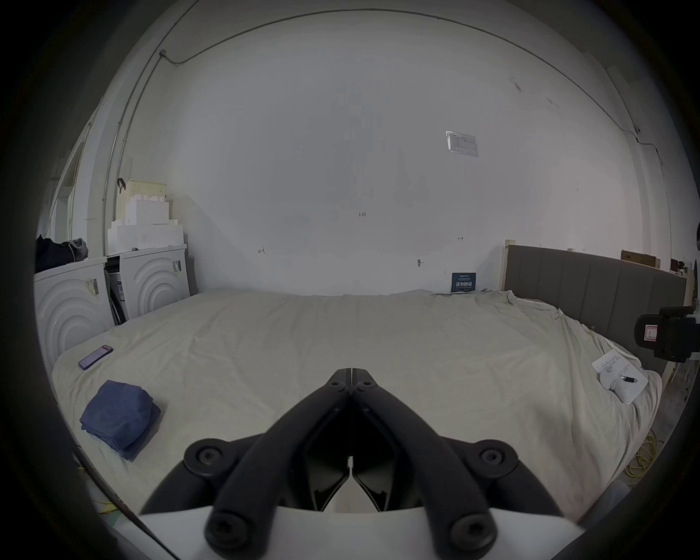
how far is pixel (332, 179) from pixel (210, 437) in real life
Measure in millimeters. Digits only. 1255
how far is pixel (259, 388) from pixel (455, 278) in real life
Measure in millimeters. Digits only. 1205
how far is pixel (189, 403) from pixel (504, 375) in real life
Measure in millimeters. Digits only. 724
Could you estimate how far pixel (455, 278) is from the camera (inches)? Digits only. 47.0
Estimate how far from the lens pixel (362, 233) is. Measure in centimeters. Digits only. 118.0
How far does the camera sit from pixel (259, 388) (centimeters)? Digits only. 38.7
